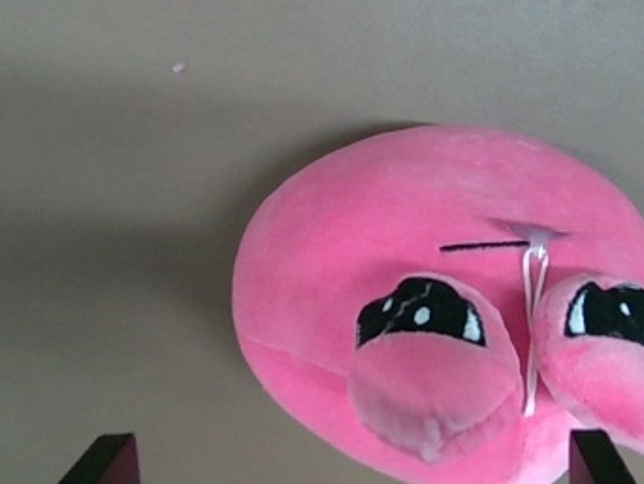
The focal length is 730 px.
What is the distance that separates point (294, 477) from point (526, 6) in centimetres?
28.0

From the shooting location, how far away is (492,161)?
0.281m

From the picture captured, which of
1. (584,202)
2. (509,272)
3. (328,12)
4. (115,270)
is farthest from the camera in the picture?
(115,270)

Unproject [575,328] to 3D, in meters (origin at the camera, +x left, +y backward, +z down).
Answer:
(-0.076, -0.213, 0.026)

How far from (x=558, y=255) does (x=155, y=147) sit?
8.21 inches

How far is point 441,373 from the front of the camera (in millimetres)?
201

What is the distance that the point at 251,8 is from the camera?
1.139 feet

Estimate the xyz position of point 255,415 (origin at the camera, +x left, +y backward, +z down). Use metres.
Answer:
(0.035, -0.406, 0.092)

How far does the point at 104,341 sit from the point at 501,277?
233 mm

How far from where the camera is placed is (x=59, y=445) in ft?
1.347

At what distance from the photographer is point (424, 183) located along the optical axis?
10.71 inches

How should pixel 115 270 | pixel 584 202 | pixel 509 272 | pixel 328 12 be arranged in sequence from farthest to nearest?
1. pixel 115 270
2. pixel 328 12
3. pixel 584 202
4. pixel 509 272

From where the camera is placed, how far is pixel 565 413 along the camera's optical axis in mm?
237

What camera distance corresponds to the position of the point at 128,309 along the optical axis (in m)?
0.389

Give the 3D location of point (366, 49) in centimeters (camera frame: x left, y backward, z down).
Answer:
(-2.2, -35.2, -9.4)

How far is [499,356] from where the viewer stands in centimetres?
20.7

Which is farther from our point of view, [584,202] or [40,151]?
[40,151]

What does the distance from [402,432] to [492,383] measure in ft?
0.092

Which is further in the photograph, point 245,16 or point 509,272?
point 245,16

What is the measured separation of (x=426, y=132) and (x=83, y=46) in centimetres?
17.1

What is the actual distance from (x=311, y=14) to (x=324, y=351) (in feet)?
0.560

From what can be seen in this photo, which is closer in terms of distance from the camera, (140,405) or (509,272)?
(509,272)

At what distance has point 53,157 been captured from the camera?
36.8cm
